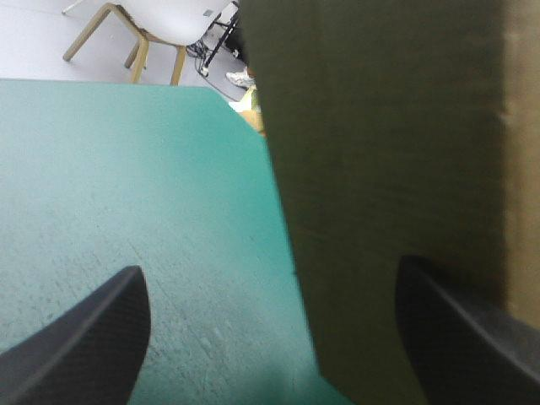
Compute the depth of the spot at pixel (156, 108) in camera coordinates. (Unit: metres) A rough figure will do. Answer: 0.73 m.
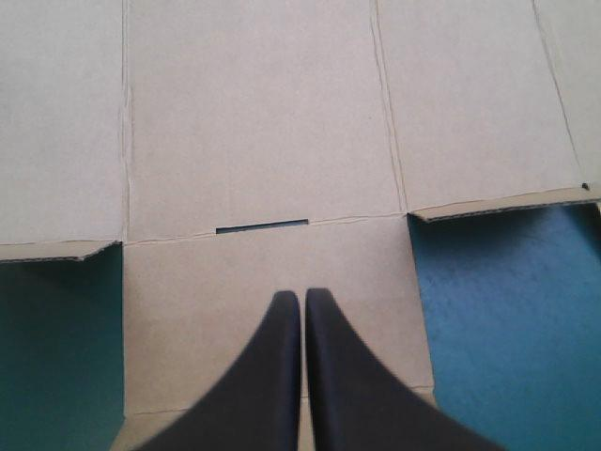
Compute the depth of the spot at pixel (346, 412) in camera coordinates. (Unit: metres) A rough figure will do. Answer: 0.07 m.
